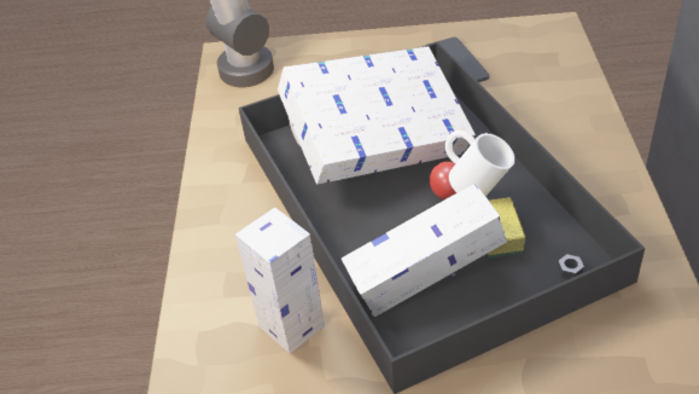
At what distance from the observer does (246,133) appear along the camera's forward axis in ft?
4.836

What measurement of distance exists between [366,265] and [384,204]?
0.206 m

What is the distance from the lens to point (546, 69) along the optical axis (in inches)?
62.95

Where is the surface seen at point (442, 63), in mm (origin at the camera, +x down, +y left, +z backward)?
(-253, -176, -1566)

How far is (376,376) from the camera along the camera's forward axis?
1136 mm

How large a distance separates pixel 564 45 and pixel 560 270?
605 millimetres

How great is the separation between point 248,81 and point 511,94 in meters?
0.507

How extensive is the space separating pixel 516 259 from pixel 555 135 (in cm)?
30.5

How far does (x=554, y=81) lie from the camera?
1.570 m

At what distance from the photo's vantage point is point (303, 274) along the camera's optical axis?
110.2 centimetres

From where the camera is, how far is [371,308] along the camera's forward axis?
1.187 m

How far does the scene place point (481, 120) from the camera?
1.497m

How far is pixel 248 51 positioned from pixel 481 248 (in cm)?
64.8

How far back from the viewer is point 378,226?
1331mm

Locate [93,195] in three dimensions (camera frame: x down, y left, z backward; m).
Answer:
(-0.007, 0.865, -2.838)

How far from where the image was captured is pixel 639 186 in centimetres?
135.2

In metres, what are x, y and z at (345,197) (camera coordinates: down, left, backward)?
(0.001, 0.006, -1.384)

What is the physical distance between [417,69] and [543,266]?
1.369 feet
